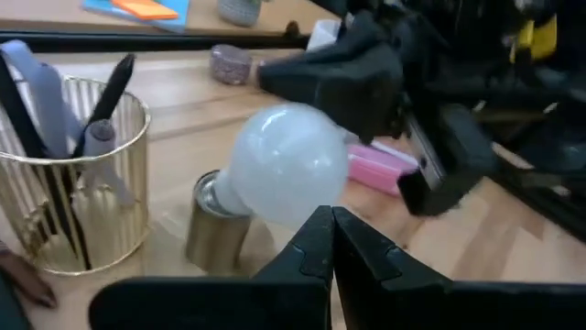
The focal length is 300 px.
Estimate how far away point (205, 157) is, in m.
0.314
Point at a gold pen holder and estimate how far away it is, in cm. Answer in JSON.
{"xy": [78, 242], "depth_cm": 17.5}
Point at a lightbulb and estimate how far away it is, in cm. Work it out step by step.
Pixel: (281, 179)
Edge pixels: (262, 217), (317, 109)
Size in the image = √((317 - 262)² + (217 - 109)²) = 121 px
Physical size ≈ 6.1 cm
Depth = focal length × physical size / size in the image = 300 × 6.1 / 121 = 15.1 cm
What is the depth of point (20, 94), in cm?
15.5
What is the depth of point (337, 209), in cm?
10.2
